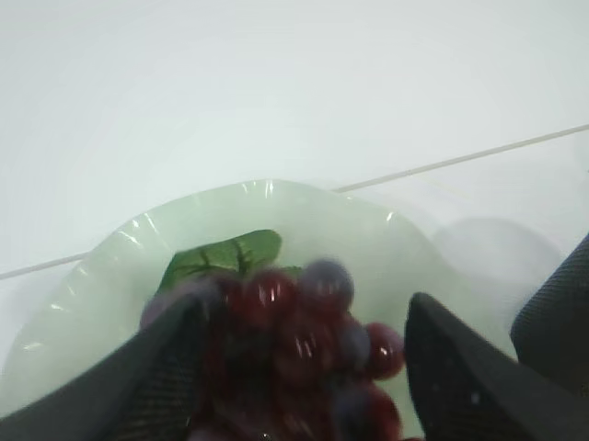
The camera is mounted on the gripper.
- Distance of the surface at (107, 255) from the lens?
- Roughly 22.1 centimeters
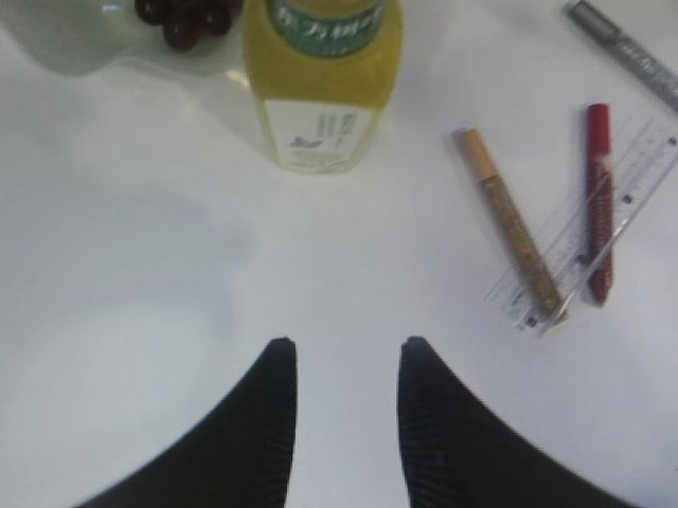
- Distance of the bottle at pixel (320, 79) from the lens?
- Roughly 18.8 centimeters
